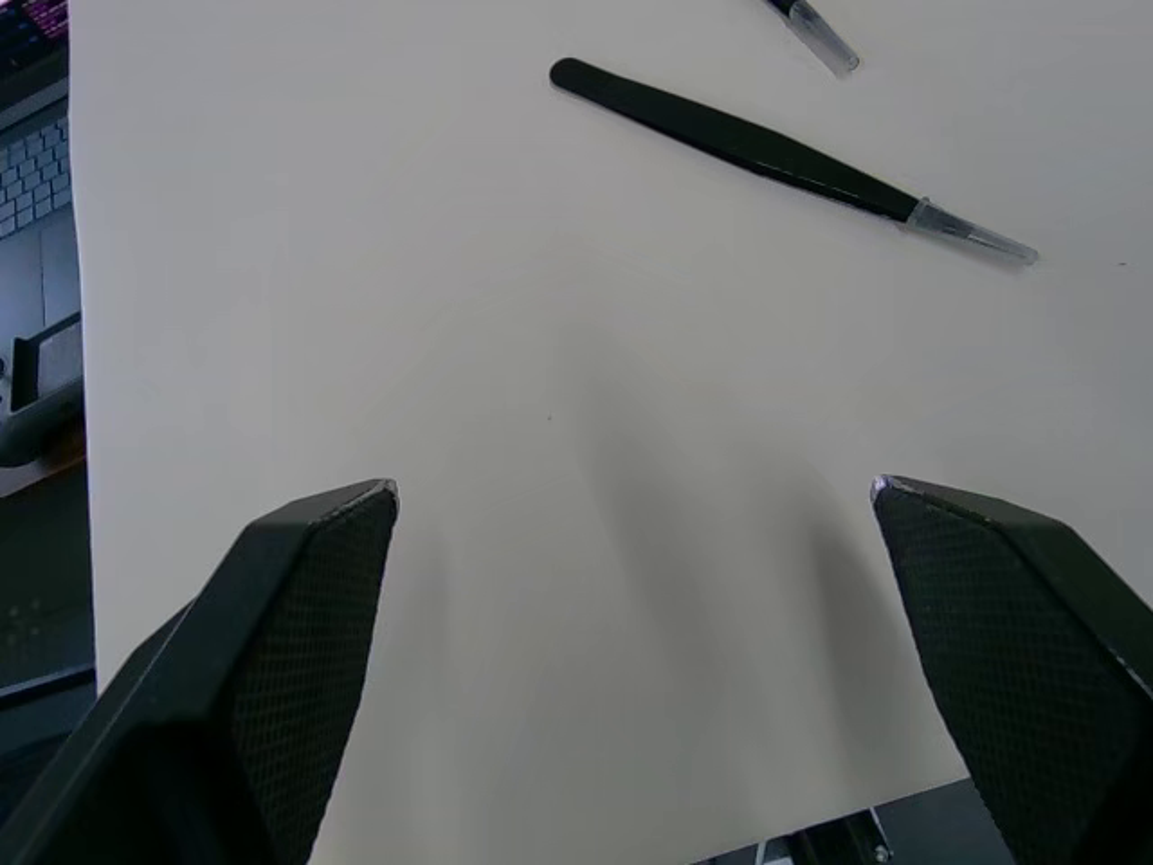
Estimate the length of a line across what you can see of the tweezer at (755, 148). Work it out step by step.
Actual size ≈ 12.3 cm
Opposite edges: (554, 68), (1034, 260)
Apparent size = √((1034 - 554)² + (260 - 68)²) = 517 px
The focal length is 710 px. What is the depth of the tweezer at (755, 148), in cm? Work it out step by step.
Distance = focal length · actual size / apparent size = 710 · 12.3 / 517 = 16.9 cm
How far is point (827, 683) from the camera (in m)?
0.118
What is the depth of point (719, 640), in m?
0.125
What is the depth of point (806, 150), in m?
0.157
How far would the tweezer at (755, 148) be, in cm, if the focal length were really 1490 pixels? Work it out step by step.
Distance = focal length · actual size / apparent size = 1490 · 12.3 / 517 = 35.4 cm
